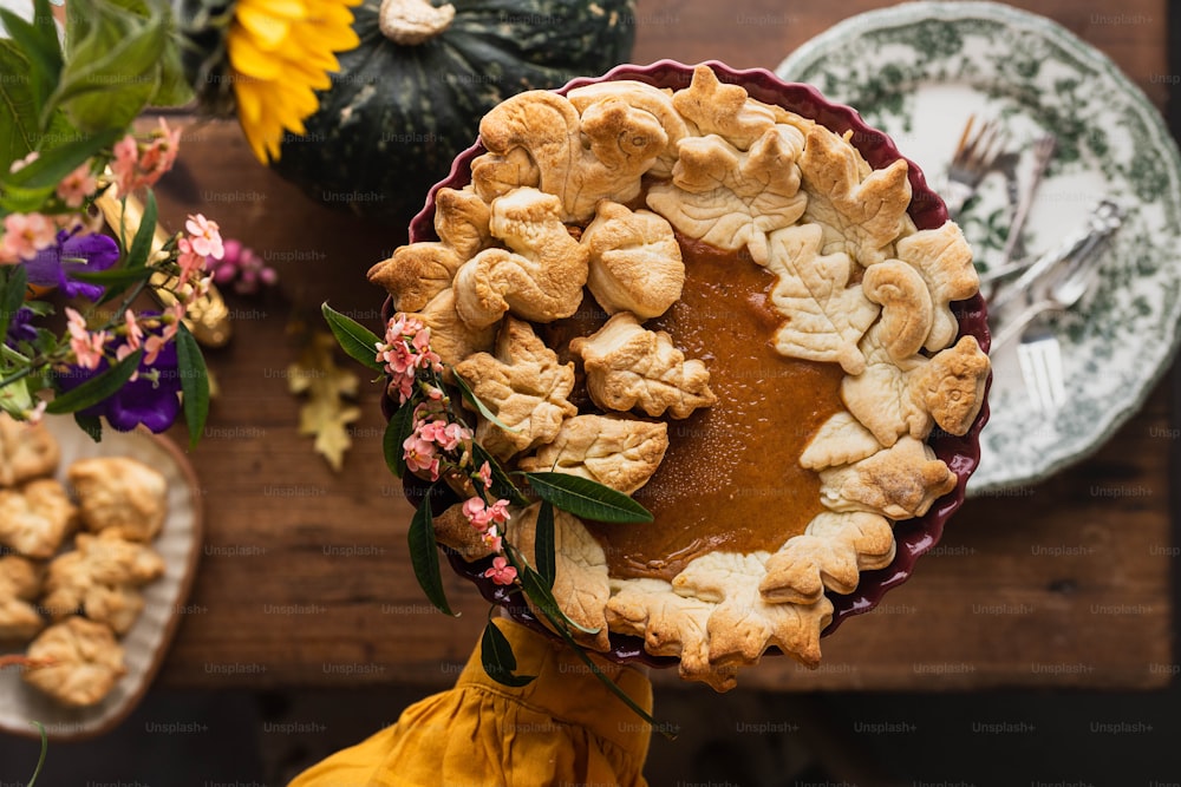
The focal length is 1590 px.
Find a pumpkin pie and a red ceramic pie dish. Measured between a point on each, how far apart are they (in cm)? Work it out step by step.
Pumpkin pie: pixel (700, 354), depth ≈ 72.8 cm
Red ceramic pie dish: pixel (917, 211), depth ≈ 72.1 cm
Difference in the image plane ≈ 11.7 cm
Depth difference = 72.8 - 72.1 = 0.7 cm
Distance = sqrt(difference in the image plane^2 + depth difference^2) = sqrt(11.7^2 + 0.7^2) = 11.7 cm
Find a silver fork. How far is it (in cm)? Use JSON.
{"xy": [1057, 300], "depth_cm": 90.1}
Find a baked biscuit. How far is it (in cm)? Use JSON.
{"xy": [76, 662], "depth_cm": 89.9}
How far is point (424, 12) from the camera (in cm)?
79.6
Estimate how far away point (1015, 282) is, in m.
0.91
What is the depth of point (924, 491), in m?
0.71
